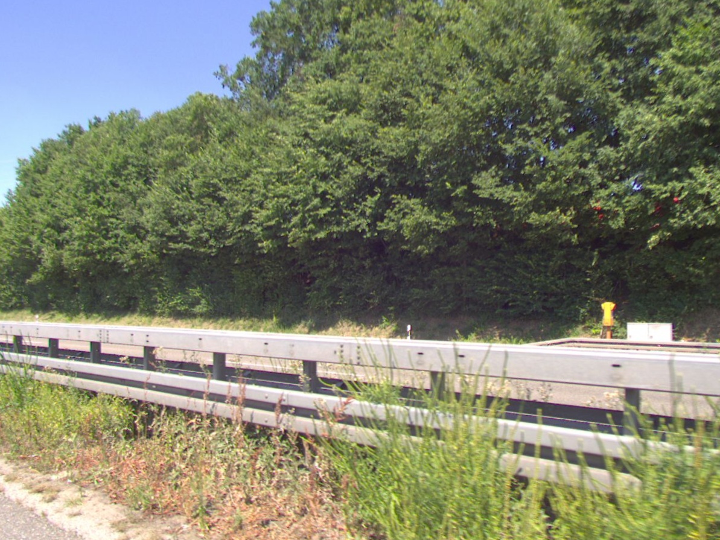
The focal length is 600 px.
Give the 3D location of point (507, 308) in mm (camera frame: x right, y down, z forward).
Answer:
(7211, 1841, 29438)

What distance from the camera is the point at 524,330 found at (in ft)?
89.2

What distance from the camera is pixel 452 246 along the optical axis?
29190 millimetres

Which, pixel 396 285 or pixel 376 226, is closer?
pixel 376 226

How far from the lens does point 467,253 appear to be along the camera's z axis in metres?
28.6

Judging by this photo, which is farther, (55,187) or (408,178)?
(55,187)

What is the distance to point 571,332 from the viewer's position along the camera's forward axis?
25810mm

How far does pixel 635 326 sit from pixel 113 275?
42658mm

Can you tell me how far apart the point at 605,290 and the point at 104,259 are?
3864 centimetres

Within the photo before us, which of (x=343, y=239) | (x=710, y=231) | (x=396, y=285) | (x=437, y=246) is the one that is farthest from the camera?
(x=396, y=285)

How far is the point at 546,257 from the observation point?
26.6 m

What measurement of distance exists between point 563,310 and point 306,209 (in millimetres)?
13581

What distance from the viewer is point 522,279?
88.6 ft

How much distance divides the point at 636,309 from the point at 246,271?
2383cm

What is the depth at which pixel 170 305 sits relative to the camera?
44.3 m

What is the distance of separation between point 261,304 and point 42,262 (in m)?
27.5

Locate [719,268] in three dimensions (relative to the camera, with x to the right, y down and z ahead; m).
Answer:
(13.60, -0.06, 22.95)

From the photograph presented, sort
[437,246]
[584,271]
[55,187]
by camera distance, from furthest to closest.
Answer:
[55,187]
[584,271]
[437,246]

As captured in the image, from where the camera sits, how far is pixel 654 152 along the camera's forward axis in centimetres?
2206

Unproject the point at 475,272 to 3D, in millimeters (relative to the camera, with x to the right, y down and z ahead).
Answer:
(5567, 132, 29138)

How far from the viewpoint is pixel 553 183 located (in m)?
23.8

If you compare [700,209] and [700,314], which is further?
[700,314]

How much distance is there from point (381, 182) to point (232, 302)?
15366 millimetres
